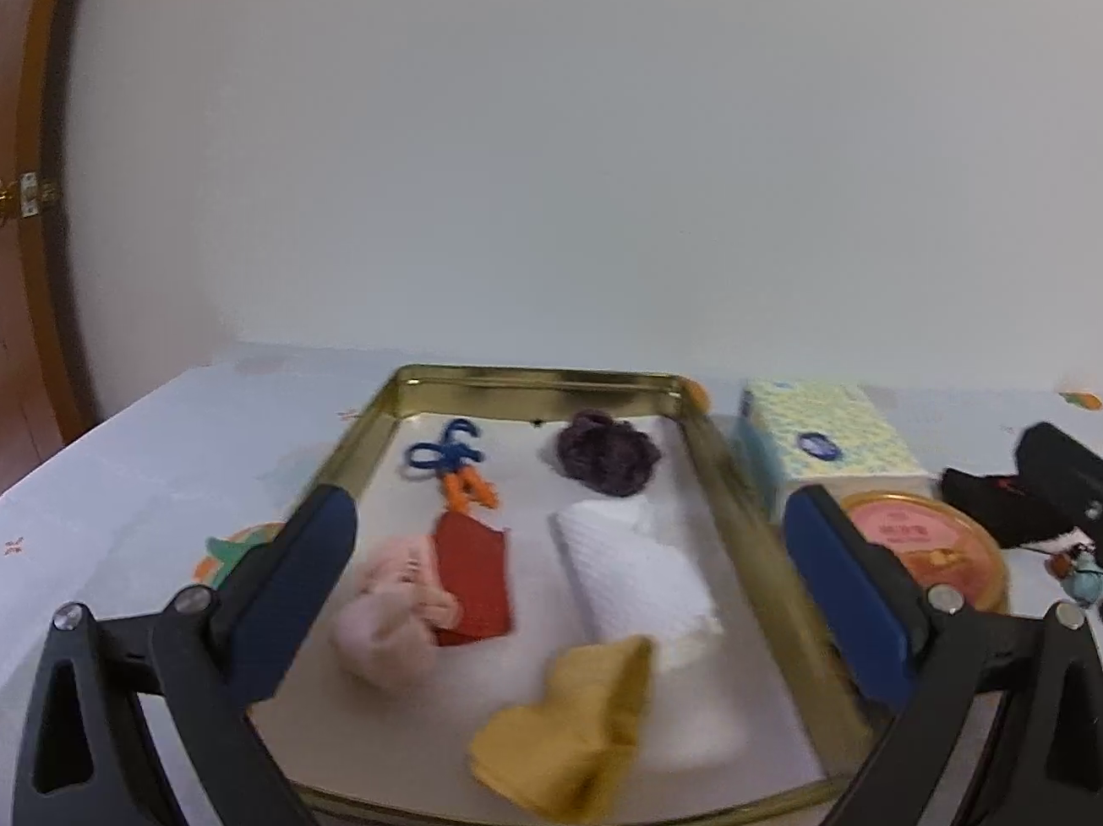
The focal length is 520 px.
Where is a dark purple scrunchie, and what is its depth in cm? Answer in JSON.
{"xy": [599, 449], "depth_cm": 28.1}
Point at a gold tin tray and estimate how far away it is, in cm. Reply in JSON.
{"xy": [467, 392], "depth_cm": 35.0}
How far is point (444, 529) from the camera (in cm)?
22.8
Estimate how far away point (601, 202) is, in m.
0.442
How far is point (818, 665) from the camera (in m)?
0.140
